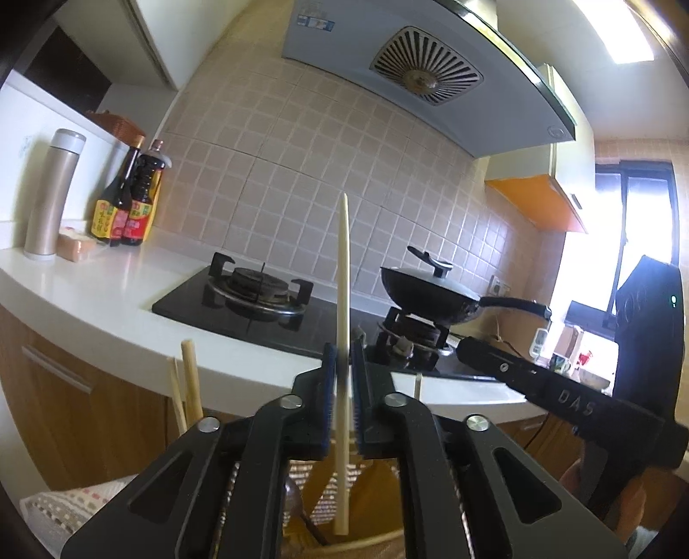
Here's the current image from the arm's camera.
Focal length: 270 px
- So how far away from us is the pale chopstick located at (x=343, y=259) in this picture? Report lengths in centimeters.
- About 14.4 centimeters.
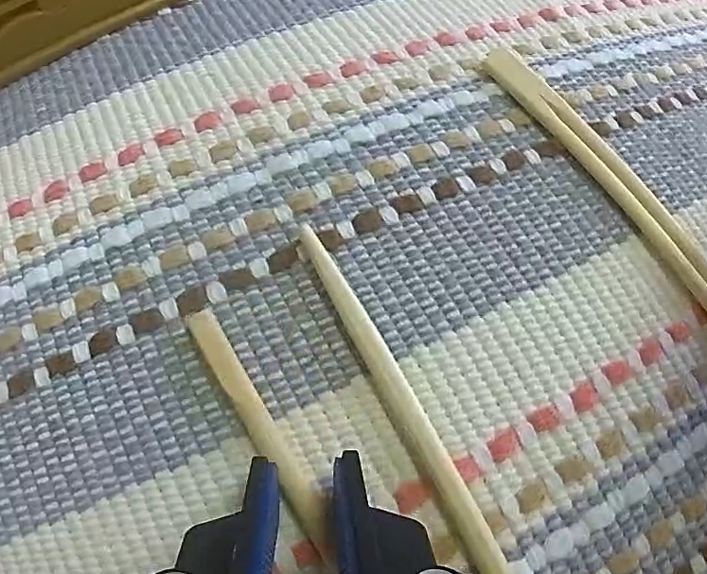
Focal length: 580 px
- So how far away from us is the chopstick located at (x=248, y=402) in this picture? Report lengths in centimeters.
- About 13.3 centimeters.
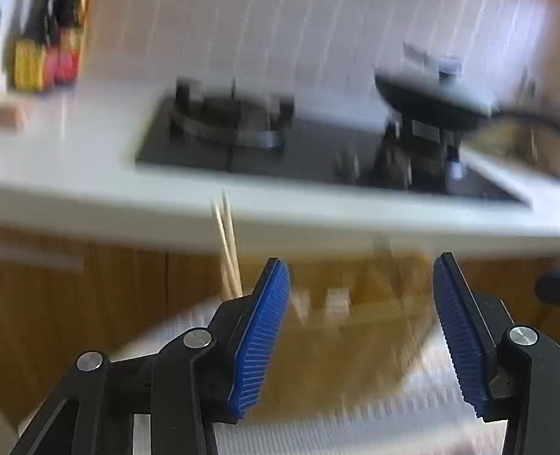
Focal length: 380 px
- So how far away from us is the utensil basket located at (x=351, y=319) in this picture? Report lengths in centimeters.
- About 24.7 centimeters.
